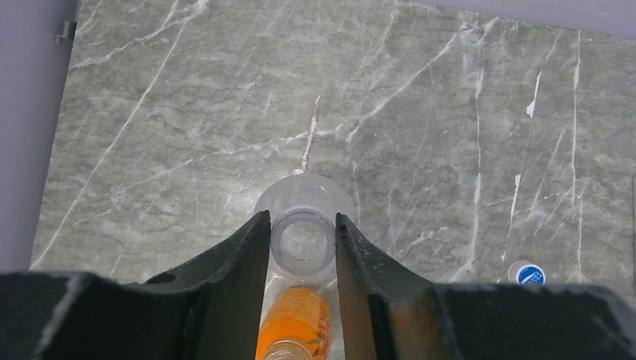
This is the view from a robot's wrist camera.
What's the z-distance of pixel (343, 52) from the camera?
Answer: Pixel (343, 52) sits about 0.345 meters away.
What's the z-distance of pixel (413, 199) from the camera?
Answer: Pixel (413, 199) sits about 0.341 meters away.
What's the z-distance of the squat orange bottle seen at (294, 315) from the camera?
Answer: The squat orange bottle seen at (294, 315) sits about 0.270 meters away.
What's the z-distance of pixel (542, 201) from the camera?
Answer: Pixel (542, 201) sits about 0.336 meters away.
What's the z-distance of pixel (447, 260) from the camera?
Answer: Pixel (447, 260) sits about 0.339 meters away.
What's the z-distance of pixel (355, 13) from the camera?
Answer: Pixel (355, 13) sits about 0.344 meters away.
